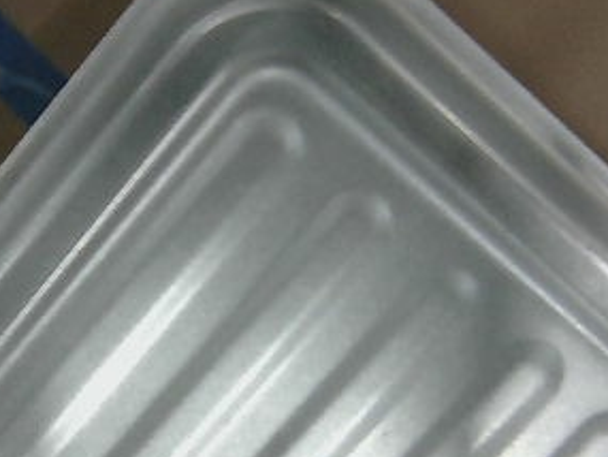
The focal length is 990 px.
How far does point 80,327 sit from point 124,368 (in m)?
0.01

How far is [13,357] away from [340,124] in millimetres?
67

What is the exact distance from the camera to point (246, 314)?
0.547 ft

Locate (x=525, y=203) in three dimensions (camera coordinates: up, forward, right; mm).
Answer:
(4, 168, 37)

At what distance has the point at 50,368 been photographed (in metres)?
0.17

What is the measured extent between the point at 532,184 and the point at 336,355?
0.04m

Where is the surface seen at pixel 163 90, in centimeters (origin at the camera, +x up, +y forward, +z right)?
(2.2, 15.9, -2.3)

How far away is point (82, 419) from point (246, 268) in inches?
1.53

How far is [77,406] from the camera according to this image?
0.17 meters

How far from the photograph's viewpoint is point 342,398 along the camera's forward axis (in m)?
0.17

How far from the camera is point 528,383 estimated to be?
173mm

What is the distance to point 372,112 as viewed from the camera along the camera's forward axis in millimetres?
163

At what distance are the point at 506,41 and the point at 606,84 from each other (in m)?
0.02

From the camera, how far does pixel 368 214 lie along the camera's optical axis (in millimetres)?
166

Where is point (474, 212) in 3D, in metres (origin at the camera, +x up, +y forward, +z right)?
(0.003, 0.168, 0.029)

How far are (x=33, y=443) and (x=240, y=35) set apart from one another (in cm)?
7.7

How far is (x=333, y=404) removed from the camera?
6.72 inches

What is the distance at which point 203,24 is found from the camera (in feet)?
0.51
